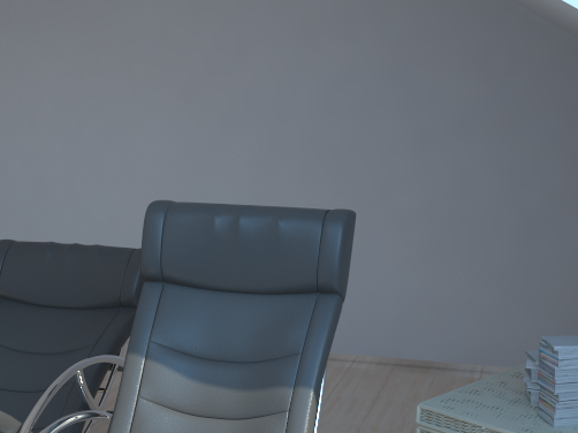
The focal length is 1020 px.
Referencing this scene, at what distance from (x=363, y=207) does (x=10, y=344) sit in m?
2.34

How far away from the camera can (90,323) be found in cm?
422

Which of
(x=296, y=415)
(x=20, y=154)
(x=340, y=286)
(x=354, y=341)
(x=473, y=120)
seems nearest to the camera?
(x=296, y=415)

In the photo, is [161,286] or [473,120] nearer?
[161,286]

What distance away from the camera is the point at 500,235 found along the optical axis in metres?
5.67

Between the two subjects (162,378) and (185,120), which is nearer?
(162,378)

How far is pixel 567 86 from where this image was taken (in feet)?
17.9

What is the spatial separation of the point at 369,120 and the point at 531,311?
1.41m

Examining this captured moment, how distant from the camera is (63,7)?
614 centimetres

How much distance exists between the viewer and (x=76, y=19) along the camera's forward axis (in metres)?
6.13

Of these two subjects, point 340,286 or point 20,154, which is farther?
point 20,154

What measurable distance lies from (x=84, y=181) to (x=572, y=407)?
3659 mm

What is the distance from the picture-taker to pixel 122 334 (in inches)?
163

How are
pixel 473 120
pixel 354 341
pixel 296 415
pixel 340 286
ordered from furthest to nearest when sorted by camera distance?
pixel 354 341 > pixel 473 120 > pixel 340 286 > pixel 296 415

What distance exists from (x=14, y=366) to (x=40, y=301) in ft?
1.20

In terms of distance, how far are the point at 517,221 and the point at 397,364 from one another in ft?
3.58

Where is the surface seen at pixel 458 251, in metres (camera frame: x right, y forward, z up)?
(0.96, 5.74, -0.20)

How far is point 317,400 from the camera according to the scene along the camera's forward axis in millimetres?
3269

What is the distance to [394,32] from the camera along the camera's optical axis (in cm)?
566

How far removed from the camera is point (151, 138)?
612 cm

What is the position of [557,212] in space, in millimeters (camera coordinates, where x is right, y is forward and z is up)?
(1476, 5566, 22)

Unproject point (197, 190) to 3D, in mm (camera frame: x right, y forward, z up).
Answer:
(-542, 6095, 152)

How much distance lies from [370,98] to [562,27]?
117cm
